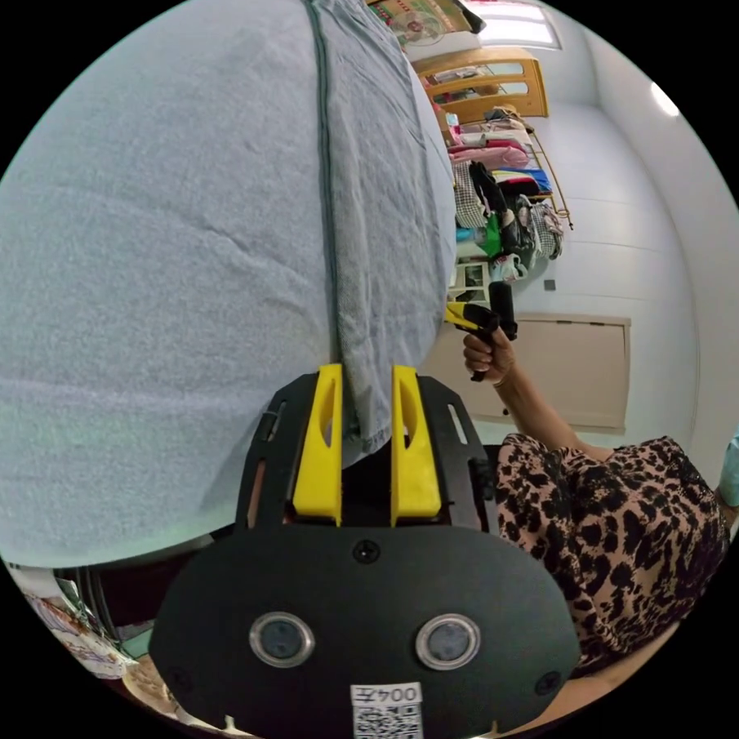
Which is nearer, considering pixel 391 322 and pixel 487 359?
pixel 391 322

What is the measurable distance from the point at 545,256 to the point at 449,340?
119.6 cm

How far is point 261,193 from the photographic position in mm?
110

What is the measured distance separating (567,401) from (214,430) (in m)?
2.247

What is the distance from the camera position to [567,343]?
1543 mm

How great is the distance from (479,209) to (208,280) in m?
1.716

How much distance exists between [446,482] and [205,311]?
128 mm

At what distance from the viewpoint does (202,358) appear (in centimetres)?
9.6

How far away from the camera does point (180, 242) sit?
0.078 meters

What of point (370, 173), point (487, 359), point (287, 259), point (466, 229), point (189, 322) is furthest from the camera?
point (466, 229)

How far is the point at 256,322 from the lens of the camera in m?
0.122

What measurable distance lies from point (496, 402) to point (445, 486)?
83.10 inches

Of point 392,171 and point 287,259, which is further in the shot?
point 392,171

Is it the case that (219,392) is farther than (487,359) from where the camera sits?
No

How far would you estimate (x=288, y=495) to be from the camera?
0.202ft

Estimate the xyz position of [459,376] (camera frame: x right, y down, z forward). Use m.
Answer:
(0.845, 0.058, 2.073)

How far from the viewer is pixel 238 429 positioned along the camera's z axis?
0.114m

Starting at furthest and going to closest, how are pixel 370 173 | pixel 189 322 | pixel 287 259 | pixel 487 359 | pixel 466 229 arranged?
pixel 466 229, pixel 487 359, pixel 370 173, pixel 287 259, pixel 189 322

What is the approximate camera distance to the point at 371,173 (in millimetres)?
196

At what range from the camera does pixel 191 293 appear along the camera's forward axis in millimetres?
88

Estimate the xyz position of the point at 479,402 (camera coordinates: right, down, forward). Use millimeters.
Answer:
(997, 290, 1935)

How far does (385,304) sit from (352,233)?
0.086 m

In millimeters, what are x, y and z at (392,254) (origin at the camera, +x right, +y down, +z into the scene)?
(26, -131, 244)
